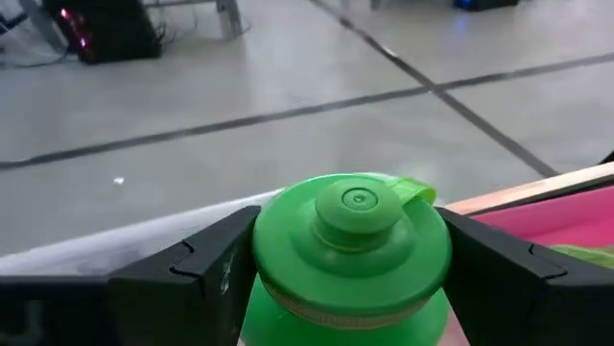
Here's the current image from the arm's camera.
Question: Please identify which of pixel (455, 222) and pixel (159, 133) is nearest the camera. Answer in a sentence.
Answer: Pixel (455, 222) is nearer the lens.

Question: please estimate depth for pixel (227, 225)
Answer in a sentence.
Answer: That's 0.087 m.

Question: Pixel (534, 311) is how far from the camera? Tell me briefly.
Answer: Roughly 0.062 m.

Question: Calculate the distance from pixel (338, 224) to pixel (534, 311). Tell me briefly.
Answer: About 0.044 m, straight-line.

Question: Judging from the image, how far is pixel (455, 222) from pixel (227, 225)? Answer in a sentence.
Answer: They're about 0.065 m apart.

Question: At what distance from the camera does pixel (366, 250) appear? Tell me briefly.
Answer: 0.081 m, roughly.

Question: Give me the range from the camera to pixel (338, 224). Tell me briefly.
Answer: Roughly 0.079 m from the viewpoint.

